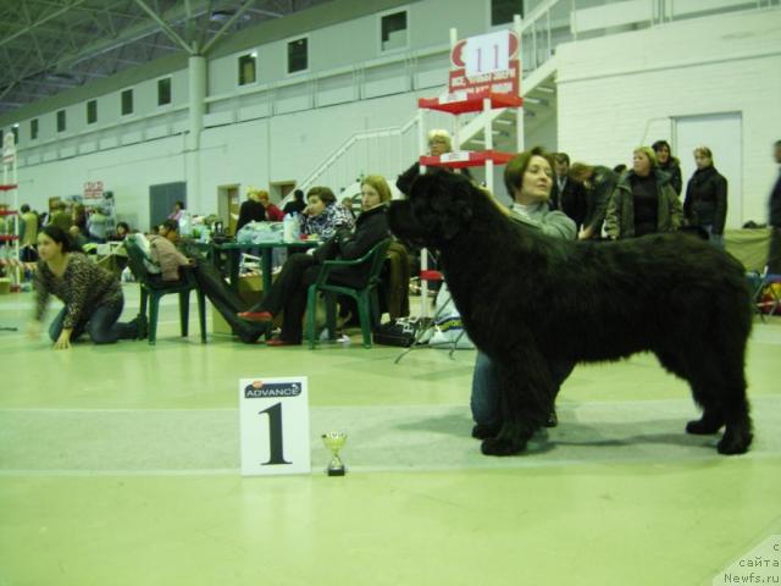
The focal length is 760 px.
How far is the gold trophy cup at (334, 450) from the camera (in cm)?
282.2
